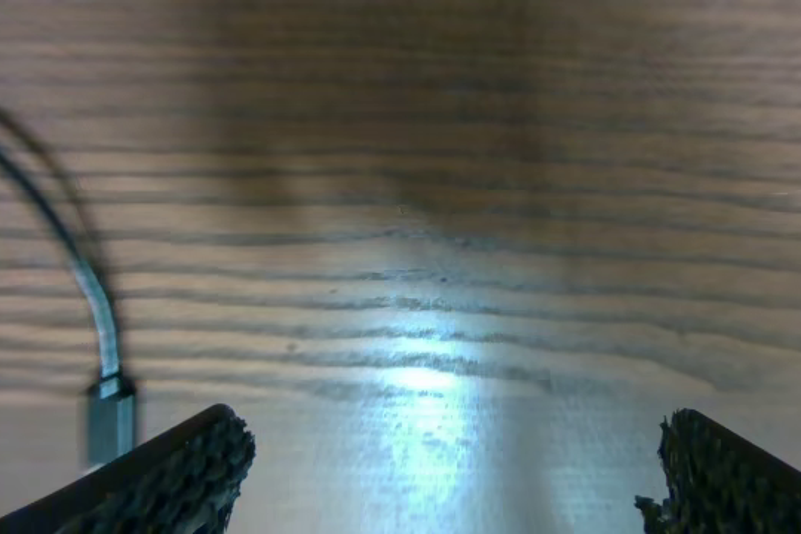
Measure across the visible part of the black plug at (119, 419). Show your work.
Real span: about 1.5 cm
Opposite edges: (88, 419), (137, 419)
Span in pixels = 137 - 88 = 49 px
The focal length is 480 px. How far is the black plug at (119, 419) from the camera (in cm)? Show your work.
Distance from the camera = focal length * real span / span in pixels = 480 * 1.5 / 49 = 14.7 cm
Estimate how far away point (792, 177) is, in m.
0.153
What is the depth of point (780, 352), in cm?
16.8
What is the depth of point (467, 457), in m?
0.171
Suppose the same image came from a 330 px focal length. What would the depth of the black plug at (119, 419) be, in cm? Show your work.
Distance from the camera = focal length * real span / span in pixels = 330 * 1.5 / 49 = 10.1 cm
